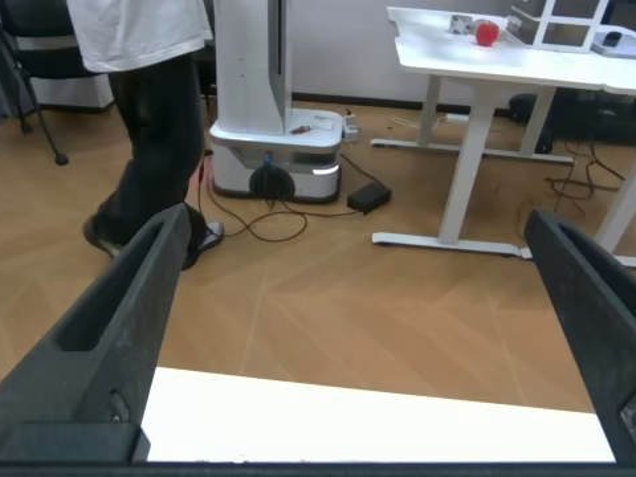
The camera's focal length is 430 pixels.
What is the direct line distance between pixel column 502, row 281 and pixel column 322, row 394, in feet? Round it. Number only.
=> 5
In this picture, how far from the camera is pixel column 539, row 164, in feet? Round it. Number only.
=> 8
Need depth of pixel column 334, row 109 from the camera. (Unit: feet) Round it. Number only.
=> 10
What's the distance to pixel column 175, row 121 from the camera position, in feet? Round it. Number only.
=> 4
